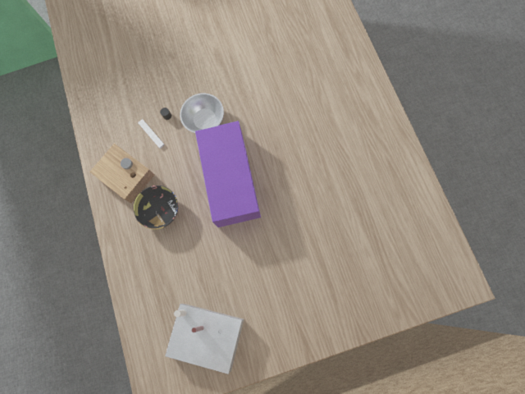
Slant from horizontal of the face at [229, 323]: 0 degrees
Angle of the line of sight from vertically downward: 15 degrees
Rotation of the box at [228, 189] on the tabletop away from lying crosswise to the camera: 78 degrees
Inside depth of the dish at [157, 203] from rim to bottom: 1.3 in
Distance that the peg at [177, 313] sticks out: 1.8 in
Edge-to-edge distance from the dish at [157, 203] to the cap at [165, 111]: 7.0 in
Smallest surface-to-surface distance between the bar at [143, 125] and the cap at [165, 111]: 1.6 in
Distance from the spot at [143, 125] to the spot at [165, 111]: 2.6 in
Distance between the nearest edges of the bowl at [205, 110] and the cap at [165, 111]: 1.3 in
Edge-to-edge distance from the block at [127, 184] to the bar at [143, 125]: 2.2 in
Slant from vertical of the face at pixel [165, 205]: 90 degrees
